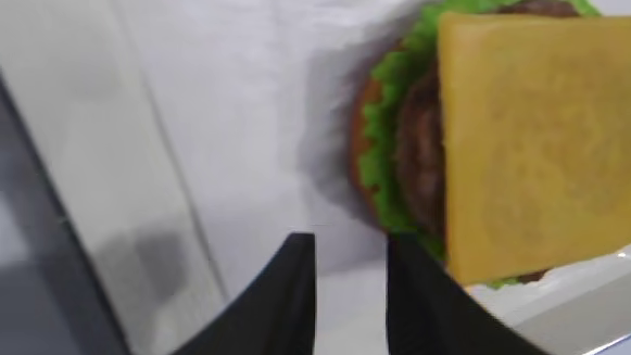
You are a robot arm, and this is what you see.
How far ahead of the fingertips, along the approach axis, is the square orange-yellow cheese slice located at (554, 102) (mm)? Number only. 56
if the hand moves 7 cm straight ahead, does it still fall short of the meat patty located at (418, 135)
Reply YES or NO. NO
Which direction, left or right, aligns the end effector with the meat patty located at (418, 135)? right
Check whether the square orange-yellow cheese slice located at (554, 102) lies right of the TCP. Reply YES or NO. YES
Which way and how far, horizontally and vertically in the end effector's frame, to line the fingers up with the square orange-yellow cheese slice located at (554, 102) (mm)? right: 63, up: 23
